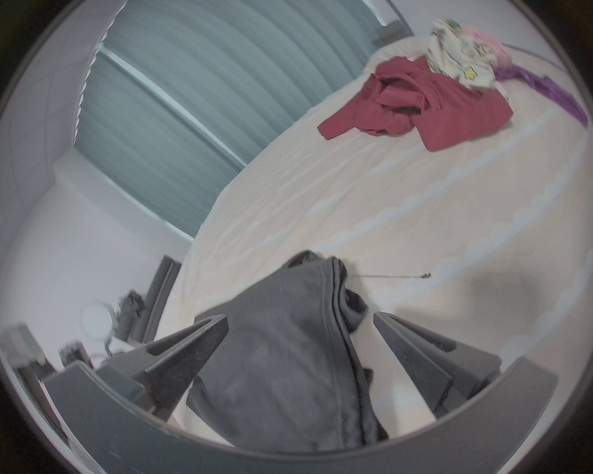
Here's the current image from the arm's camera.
Input: Compute the depth of the spot at pixel 211,169 in camera coordinates. (in mm) Tell me briefly.
Output: The spot at pixel 211,169 is at a depth of 1494mm.
Input: distance camera the spot at pixel 389,105
(in mm) Tell me briefly.
Output: The spot at pixel 389,105 is at a depth of 177mm.
Input: depth of the spot at pixel 307,254
(in mm) Answer in a sentence.
Output: The spot at pixel 307,254 has a depth from the camera of 175mm.
Input: What is the depth value of the spot at pixel 418,124? (in mm) Answer in a sentence.
Output: From the lens, the spot at pixel 418,124 is about 139mm away.
Input: Quick check: how far is the spot at pixel 418,124 from the spot at pixel 171,176? (in mm) Answer in a sentence.
Output: A straight line from the spot at pixel 418,124 to the spot at pixel 171,176 would be 2162mm long.
Input: Which is further off, the spot at pixel 171,176 or the spot at pixel 380,192? Answer in a sentence.
Output: Of the spot at pixel 171,176 and the spot at pixel 380,192, the one with the larger depth is the spot at pixel 171,176.
Input: What's the as-the-crow-flies distance from the spot at pixel 380,192 to the spot at pixel 307,254? (in mm) Answer in a sentence.
Output: The estimated distance from the spot at pixel 307,254 to the spot at pixel 380,192 is 113mm.
Input: What is the true 3D distance from the spot at pixel 288,304 to the spot at pixel 389,105? (in mm) Answer in a sentence.
Output: The spot at pixel 288,304 and the spot at pixel 389,105 sit about 300mm from each other.
